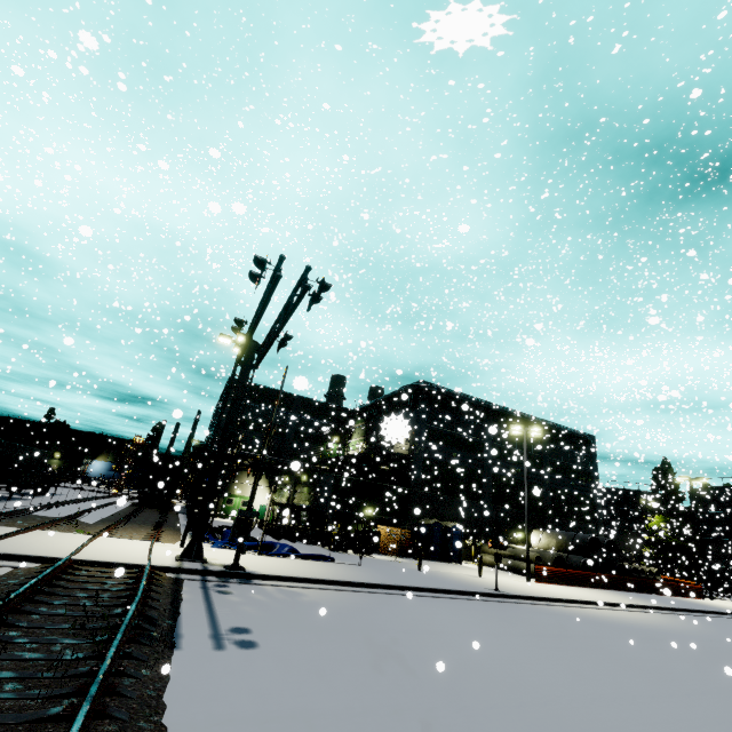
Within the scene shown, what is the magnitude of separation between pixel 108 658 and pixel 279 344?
34.3 ft

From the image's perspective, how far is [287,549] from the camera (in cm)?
1870

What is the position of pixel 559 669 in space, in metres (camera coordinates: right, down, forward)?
(4.55, 7.13, 8.59)

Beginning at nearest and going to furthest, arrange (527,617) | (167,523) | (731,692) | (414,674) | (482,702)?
(482,702) → (414,674) → (731,692) → (527,617) → (167,523)

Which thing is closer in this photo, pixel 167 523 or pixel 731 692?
pixel 731 692

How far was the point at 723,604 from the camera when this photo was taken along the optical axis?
2844cm

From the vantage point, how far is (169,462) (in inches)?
1495

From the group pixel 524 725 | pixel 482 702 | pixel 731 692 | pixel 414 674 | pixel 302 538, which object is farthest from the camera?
pixel 302 538

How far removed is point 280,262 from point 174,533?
58.1 ft

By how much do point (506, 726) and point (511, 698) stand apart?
1260 millimetres

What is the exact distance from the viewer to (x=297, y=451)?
145 ft

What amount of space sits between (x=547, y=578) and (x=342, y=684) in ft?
74.5

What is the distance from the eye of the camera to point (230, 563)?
1291cm

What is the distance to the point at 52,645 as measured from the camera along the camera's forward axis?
5.78m

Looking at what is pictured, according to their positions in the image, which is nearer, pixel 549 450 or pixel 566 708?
pixel 566 708

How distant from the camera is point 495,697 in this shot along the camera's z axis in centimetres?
660

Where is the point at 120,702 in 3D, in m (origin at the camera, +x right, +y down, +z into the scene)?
(-3.06, 4.20, 4.57)

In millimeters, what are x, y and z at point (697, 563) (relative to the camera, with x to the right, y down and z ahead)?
(43793, 26094, 48406)

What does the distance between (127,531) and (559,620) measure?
65.1 feet

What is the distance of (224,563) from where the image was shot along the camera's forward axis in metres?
13.7

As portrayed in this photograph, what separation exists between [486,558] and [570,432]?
56.9 feet

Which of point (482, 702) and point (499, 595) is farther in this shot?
point (499, 595)

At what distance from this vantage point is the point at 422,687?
6.50 m
